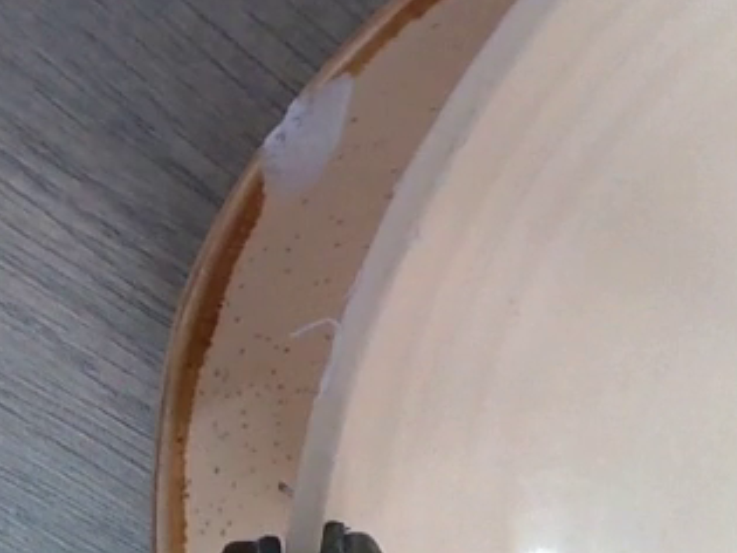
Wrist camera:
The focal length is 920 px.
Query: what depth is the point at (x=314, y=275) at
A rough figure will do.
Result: 5 inches.
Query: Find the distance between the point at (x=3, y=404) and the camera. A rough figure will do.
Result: 5 inches.
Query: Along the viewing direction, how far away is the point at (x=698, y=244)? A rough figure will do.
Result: 5 inches.
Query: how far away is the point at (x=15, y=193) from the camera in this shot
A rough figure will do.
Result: 5 inches.
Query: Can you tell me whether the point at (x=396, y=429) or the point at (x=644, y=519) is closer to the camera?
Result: The point at (x=396, y=429).
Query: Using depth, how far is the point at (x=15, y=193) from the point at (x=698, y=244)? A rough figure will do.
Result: 4 inches.
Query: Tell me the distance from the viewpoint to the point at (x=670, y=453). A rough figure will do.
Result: 5 inches.
